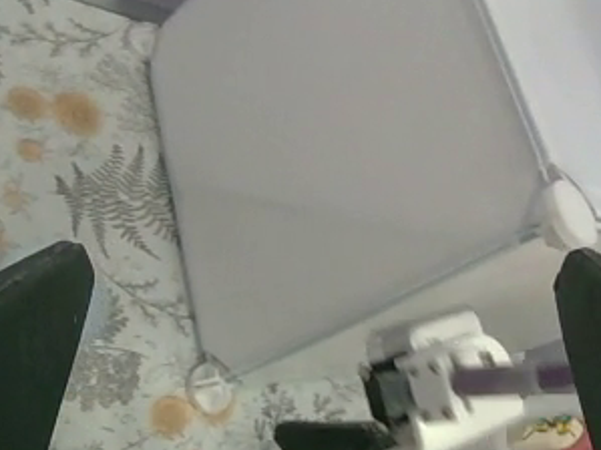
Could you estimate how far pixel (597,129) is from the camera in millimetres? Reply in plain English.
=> The estimated depth of pixel (597,129) from the camera is 457 millimeters.
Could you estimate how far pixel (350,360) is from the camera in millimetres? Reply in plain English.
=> The estimated depth of pixel (350,360) from the camera is 607 millimeters.
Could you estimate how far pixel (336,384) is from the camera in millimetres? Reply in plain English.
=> The estimated depth of pixel (336,384) from the camera is 672 millimeters.
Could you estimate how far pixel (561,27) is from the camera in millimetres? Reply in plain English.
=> The estimated depth of pixel (561,27) from the camera is 493 millimeters.
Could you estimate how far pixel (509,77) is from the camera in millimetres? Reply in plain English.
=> The estimated depth of pixel (509,77) from the camera is 411 millimeters.
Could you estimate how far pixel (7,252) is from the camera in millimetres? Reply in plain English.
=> The estimated depth of pixel (7,252) from the camera is 525 millimeters.
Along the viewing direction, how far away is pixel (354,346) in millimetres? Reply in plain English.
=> From the lens, pixel (354,346) is about 553 millimeters away.
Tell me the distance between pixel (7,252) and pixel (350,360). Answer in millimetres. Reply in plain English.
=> Between pixel (7,252) and pixel (350,360), the distance is 261 millimeters.
